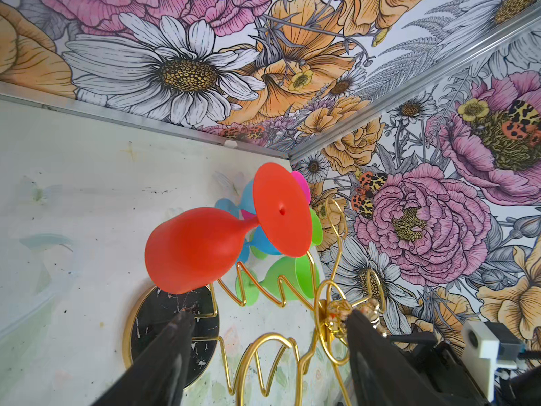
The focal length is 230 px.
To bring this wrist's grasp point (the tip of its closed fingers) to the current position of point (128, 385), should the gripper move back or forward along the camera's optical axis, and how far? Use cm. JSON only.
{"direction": "back", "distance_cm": 3.5}

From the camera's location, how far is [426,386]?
0.203ft

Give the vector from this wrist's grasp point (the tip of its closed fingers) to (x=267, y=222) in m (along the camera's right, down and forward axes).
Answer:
(-0.001, -0.035, 0.068)

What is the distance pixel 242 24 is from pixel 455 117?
2.102 feet

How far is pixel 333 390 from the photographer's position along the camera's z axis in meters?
0.653

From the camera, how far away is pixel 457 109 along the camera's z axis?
2.100 feet

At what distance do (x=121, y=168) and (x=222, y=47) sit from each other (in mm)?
266

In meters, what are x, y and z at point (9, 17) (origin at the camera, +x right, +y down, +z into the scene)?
(-0.310, -0.207, 0.265)

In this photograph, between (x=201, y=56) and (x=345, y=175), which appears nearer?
(x=201, y=56)

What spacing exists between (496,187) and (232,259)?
74.3cm

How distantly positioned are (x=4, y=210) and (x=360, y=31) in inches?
24.91

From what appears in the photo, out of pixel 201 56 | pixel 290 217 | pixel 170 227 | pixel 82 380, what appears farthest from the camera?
pixel 201 56

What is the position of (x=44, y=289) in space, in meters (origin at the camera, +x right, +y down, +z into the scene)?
(-0.281, 0.101, 0.288)

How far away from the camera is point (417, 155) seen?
705 mm

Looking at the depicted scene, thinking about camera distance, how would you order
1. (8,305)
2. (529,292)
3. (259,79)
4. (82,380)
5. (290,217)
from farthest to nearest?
(529,292)
(259,79)
(82,380)
(8,305)
(290,217)

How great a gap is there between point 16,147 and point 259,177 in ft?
1.194

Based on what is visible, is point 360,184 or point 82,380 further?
point 360,184

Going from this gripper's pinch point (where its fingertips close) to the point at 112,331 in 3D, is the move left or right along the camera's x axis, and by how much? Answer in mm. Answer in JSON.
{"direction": "left", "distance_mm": 221}

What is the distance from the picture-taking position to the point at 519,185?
57.7 centimetres

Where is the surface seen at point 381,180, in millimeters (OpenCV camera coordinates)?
(376, -74, 769)

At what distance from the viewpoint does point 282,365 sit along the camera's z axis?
54.1cm

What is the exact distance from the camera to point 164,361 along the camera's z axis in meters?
0.070

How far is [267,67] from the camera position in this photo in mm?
465

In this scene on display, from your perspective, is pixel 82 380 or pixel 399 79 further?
pixel 399 79

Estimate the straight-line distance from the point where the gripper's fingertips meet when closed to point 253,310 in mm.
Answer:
468

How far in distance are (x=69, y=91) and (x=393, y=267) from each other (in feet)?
3.006

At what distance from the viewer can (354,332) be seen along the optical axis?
91mm
